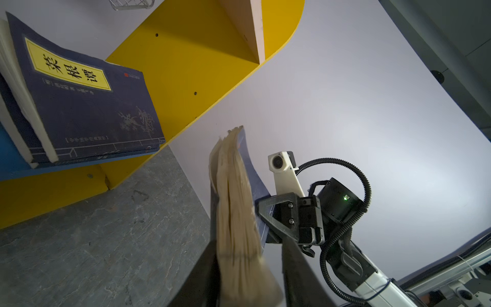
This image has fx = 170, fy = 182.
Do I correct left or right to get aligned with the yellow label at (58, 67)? Looks like left.
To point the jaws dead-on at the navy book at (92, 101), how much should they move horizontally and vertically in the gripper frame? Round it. Aligning the claw with the navy book at (92, 101) in the end effector's frame takes 20 cm to the left and 4 cm up.
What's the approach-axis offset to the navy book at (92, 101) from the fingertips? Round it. I'd say 16 cm.
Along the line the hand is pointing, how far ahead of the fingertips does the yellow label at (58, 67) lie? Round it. 16 cm more.
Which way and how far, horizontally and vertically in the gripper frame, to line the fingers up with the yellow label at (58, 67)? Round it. Move the gripper 21 cm to the left and 8 cm up.
